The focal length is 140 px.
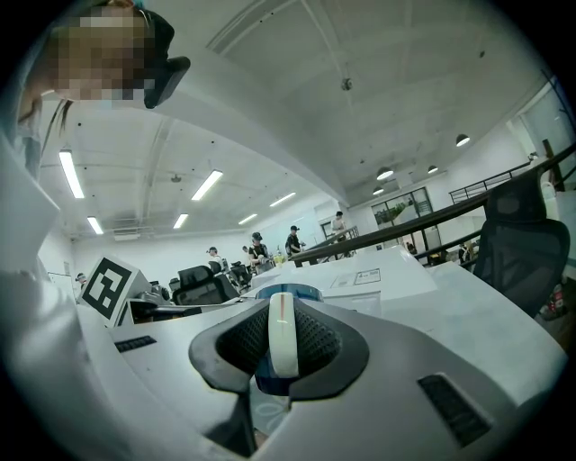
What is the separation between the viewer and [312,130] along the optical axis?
8.200 feet

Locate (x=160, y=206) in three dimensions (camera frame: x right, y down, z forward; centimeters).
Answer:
(-415.6, -82.8, 351.3)

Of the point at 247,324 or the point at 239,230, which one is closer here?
the point at 247,324

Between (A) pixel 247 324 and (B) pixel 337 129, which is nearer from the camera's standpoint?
(A) pixel 247 324

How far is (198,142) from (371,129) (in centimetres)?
400.7

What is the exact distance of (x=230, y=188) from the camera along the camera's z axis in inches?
167.40

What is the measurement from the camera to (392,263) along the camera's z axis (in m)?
0.237

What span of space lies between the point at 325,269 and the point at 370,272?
0.171m

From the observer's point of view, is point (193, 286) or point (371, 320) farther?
point (193, 286)

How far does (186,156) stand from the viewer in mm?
2353

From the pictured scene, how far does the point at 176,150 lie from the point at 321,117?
9.934 feet

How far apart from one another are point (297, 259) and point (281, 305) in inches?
41.22

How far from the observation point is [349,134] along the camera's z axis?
2.787m

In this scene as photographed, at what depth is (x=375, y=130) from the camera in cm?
267.7

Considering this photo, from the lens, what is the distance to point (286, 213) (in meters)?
5.740

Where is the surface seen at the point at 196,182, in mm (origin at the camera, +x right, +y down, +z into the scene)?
(-2540, -1391, 3317)

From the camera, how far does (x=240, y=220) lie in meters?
6.208

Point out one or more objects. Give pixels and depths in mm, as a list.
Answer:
- handle (283, 335): 79 mm
